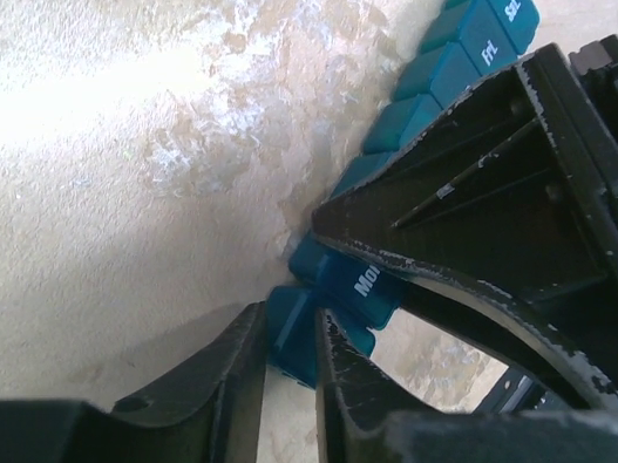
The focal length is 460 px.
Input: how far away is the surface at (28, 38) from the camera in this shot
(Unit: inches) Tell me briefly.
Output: 4.7 inches.
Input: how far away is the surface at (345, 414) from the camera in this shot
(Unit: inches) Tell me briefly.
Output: 2.7 inches.
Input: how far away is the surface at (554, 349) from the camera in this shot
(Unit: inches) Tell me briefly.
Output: 3.0 inches.
